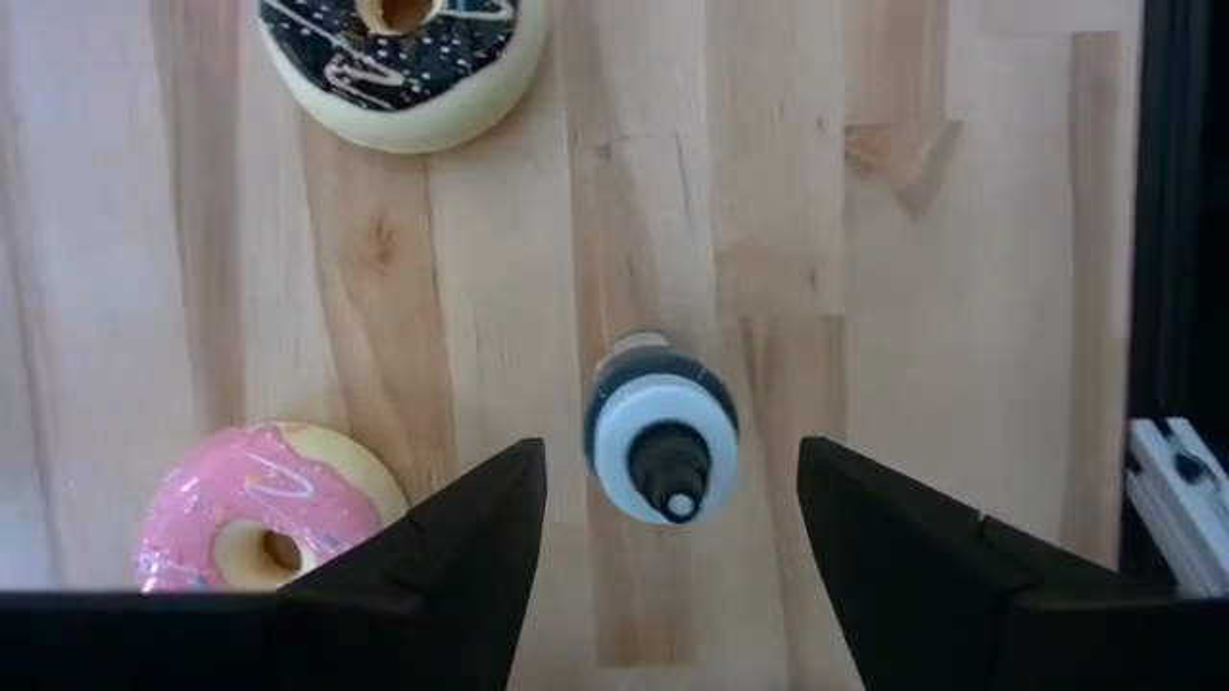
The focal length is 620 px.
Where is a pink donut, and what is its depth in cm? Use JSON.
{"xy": [279, 482], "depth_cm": 18.5}
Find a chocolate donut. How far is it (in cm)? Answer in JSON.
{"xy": [408, 89], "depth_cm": 16.9}
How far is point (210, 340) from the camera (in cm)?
20.5
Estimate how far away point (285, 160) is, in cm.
20.0
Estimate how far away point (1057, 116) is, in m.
0.20
